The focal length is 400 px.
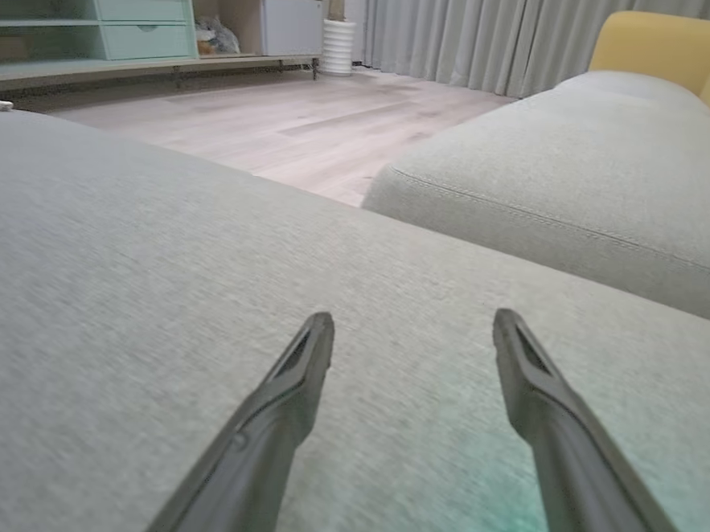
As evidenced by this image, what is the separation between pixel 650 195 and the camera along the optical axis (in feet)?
1.23

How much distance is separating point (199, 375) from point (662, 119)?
985 millimetres

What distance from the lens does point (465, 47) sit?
3.25m

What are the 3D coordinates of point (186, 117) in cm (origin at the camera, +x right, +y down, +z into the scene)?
(-72.4, -64.0, 185.5)

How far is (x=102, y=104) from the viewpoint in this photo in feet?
6.44

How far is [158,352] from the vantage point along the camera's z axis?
0.13 metres

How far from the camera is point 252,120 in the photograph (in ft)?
6.16

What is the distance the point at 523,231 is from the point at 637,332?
0.23m

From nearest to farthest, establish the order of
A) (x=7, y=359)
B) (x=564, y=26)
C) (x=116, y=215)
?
1. (x=7, y=359)
2. (x=116, y=215)
3. (x=564, y=26)

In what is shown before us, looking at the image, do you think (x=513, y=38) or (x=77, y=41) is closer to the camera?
(x=77, y=41)

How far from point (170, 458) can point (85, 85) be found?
103.67 inches

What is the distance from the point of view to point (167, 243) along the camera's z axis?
195 millimetres

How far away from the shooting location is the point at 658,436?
0.11m

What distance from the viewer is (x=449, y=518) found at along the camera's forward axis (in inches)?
3.49

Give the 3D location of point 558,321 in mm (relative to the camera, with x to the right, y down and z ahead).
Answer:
(90, 25, 164)

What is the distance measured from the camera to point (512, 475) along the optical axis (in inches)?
3.86

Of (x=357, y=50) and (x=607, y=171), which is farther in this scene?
(x=357, y=50)

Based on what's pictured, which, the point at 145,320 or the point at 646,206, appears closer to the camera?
the point at 145,320

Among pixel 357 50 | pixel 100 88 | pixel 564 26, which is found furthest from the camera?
pixel 357 50

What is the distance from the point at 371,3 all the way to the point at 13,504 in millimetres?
4169

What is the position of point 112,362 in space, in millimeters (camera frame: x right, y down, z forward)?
(-73, 30, 128)

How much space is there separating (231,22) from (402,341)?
291.5 cm

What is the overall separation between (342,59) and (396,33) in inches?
29.53
